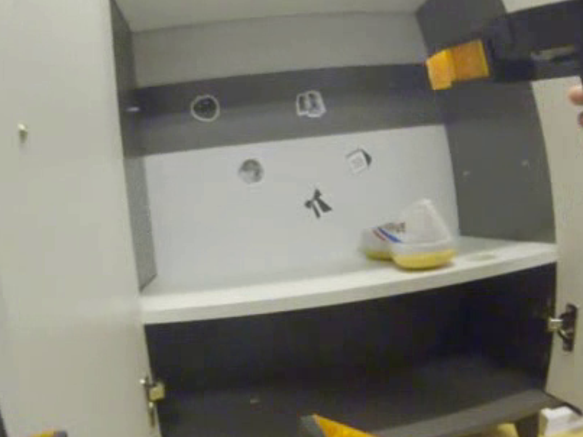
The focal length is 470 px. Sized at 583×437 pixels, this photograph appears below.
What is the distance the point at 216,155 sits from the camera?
699 mm

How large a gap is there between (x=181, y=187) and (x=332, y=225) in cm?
24.6

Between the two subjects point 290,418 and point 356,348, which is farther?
point 356,348

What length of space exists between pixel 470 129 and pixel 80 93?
55.3 cm

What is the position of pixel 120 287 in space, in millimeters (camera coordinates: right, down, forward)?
(-150, 71, 388)

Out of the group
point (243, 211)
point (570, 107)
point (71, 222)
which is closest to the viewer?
point (71, 222)

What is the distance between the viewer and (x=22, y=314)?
0.617ft

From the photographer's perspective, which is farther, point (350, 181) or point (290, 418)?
point (350, 181)

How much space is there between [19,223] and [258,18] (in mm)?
637

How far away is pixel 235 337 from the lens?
700 millimetres

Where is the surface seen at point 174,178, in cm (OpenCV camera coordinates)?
(-17.9, -7.0, 69.1)

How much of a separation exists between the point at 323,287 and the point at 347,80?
0.42m

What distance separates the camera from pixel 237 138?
0.70 m

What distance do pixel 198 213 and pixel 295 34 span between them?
0.37m

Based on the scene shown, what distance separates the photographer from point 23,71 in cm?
21.5

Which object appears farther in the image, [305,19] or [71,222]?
[305,19]

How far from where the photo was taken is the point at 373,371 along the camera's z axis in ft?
2.20

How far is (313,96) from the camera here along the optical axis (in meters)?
0.72

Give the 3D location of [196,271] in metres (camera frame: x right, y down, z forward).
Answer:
(-0.147, 0.095, 0.707)

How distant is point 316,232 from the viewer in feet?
2.40

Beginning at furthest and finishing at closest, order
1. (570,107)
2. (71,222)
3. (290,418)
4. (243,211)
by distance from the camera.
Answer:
1. (243,211)
2. (290,418)
3. (570,107)
4. (71,222)

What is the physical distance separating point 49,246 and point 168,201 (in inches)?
18.23

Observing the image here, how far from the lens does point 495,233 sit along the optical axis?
61.6 centimetres
